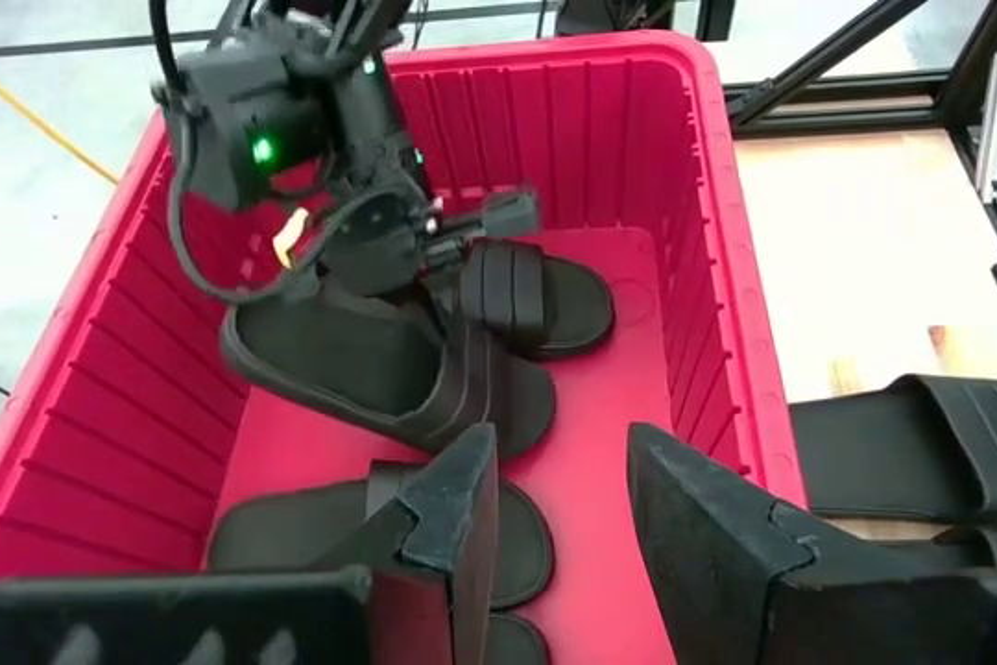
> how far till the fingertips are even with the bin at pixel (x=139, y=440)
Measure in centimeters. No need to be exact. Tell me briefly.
That'd be 27 cm.
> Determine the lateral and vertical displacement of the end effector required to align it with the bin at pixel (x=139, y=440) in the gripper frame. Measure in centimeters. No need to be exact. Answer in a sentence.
It's 27 cm to the left and 16 cm down in the gripper's frame.
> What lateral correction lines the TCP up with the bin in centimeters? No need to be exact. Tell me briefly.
27 cm to the left or so.
